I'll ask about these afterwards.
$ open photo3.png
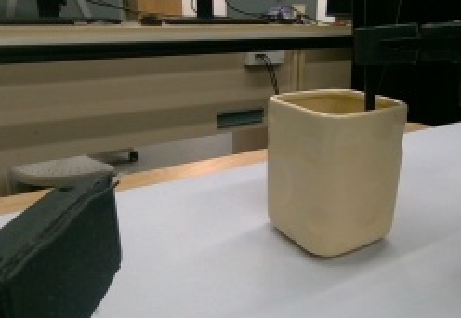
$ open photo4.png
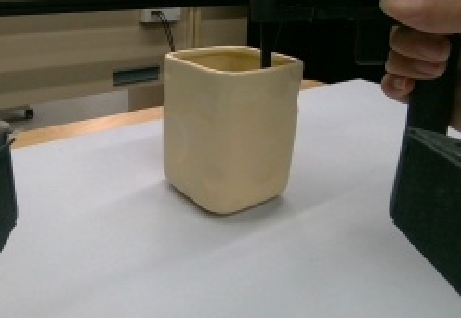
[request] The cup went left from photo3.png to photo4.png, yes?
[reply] yes
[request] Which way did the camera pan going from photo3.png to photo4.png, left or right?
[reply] right
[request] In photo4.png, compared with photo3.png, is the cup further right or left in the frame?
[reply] left
